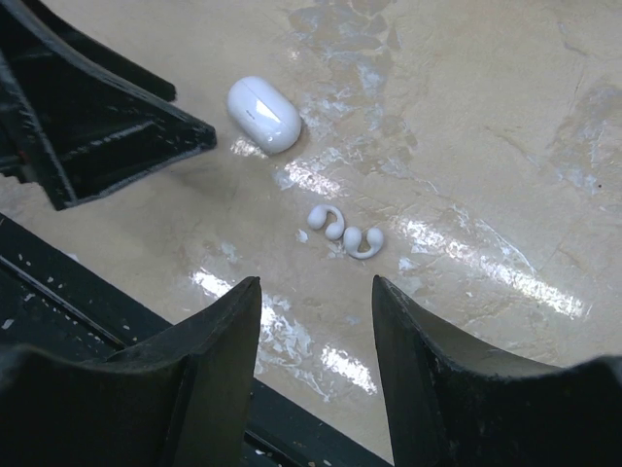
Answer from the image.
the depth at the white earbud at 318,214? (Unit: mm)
roughly 273 mm
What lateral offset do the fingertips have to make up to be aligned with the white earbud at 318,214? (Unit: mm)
1 mm to the right
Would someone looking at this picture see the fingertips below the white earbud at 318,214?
yes
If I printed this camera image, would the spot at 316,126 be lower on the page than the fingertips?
no
